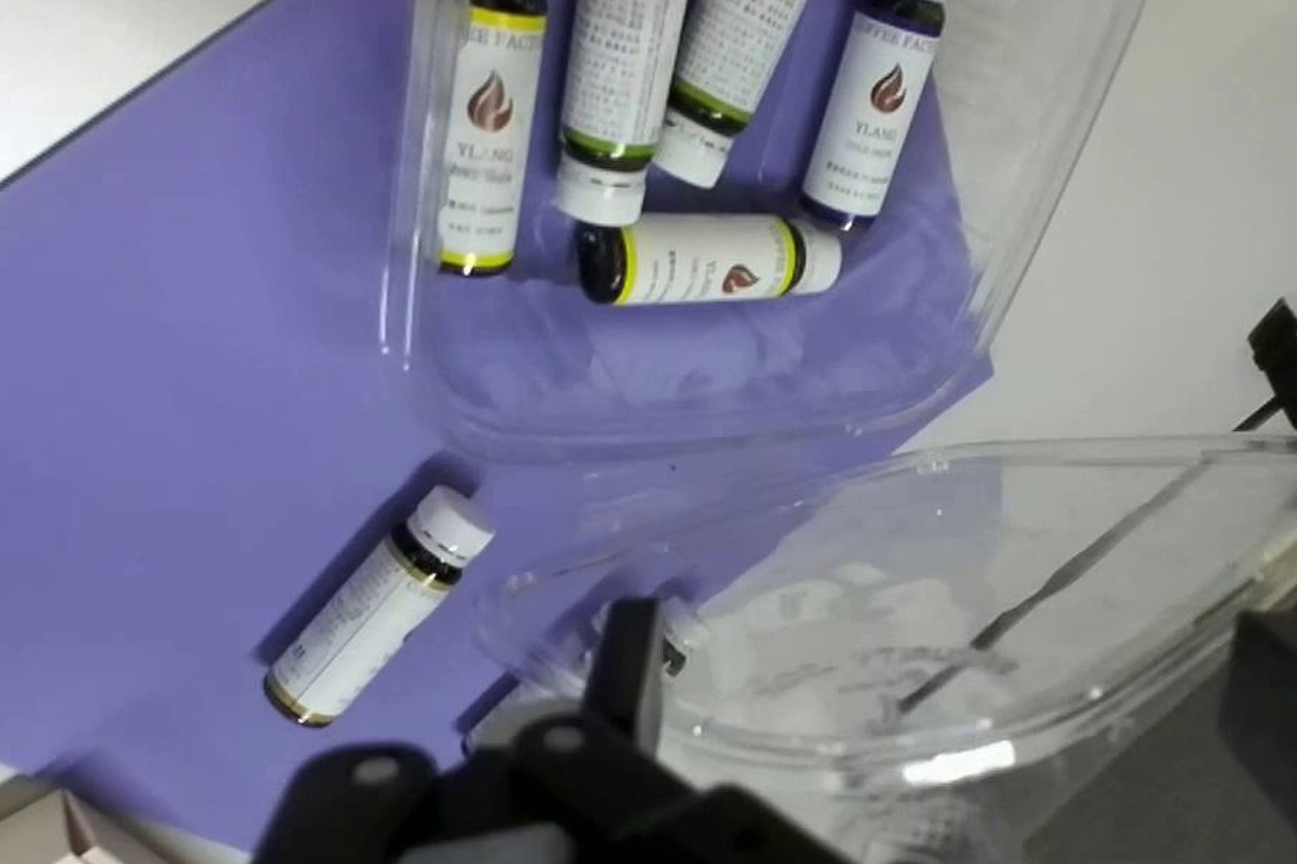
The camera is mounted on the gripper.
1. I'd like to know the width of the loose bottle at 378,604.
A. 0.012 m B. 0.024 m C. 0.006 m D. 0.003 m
B. 0.024 m
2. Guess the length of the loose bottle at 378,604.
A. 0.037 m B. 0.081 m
B. 0.081 m
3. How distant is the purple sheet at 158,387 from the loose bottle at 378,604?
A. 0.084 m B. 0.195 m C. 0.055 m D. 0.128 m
A. 0.084 m
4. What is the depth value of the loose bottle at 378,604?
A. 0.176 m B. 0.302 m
B. 0.302 m
